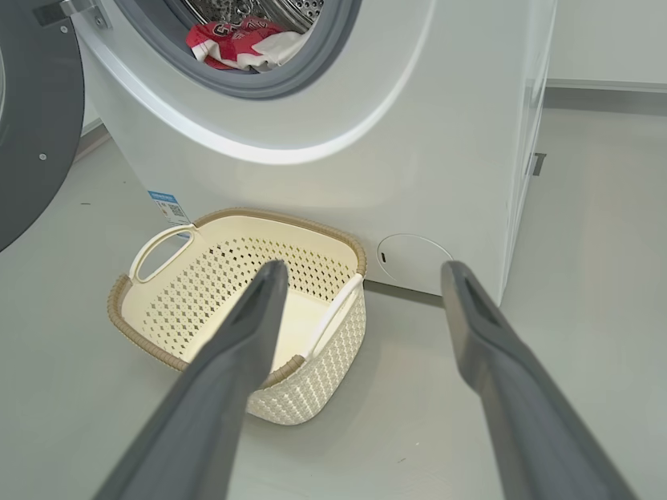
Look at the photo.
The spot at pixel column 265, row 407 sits 40 cm from the camera.
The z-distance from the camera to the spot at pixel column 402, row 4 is 33 cm.
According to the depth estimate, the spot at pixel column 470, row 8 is 30 cm from the camera.
